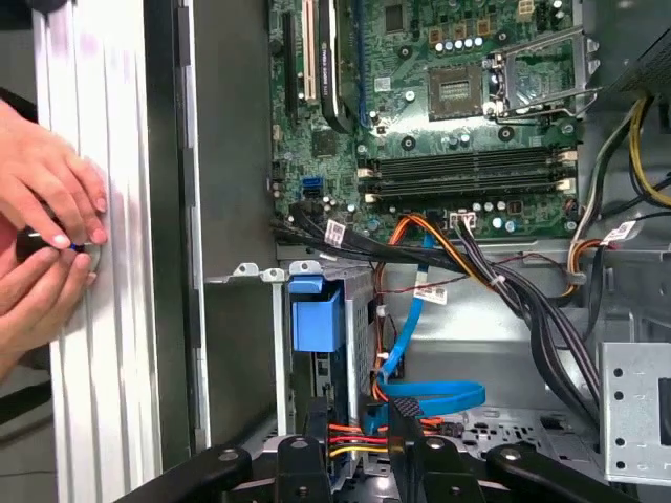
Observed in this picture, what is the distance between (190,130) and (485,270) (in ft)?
0.656

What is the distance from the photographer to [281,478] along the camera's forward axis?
94mm

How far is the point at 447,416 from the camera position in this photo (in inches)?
13.59

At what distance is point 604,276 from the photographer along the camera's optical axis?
24.8cm

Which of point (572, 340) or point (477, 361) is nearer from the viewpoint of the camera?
point (572, 340)

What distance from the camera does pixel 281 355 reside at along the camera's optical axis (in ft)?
0.740

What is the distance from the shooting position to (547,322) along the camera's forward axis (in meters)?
0.247

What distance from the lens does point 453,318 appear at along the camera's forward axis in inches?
13.83

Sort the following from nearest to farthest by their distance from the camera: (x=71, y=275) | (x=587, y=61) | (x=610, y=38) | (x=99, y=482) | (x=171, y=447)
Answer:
(x=171, y=447)
(x=610, y=38)
(x=587, y=61)
(x=71, y=275)
(x=99, y=482)

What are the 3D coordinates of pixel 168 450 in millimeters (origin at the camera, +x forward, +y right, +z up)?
(224, -89, -105)

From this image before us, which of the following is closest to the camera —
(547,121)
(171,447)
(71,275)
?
(171,447)

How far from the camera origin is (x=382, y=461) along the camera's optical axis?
257 millimetres

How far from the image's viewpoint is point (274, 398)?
359 millimetres

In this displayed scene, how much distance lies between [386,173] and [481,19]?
14.0cm

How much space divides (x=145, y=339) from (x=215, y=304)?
214 millimetres

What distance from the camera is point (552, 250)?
1.045 feet

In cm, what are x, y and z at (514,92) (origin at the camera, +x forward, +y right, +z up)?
(31.2, 13.7, 12.4)

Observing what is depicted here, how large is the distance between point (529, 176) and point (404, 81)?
12.7cm

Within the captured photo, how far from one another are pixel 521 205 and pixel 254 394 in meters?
0.249

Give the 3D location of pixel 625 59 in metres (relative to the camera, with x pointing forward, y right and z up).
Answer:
(0.242, 0.172, 0.116)

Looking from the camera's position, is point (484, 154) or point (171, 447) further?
point (484, 154)

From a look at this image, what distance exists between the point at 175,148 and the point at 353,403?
0.545ft

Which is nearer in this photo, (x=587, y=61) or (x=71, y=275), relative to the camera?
(x=587, y=61)
